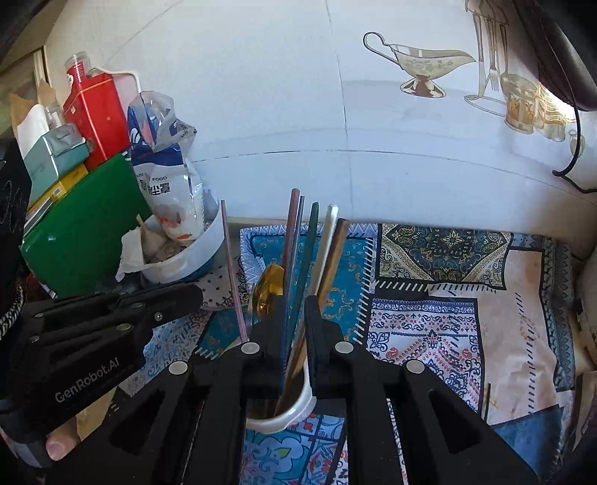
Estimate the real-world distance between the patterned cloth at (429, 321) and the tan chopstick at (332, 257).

Approximately 22.0 centimetres

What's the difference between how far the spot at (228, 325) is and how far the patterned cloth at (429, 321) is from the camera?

Approximately 5.7 centimetres

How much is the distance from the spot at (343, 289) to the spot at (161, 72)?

Approximately 46.2 centimetres

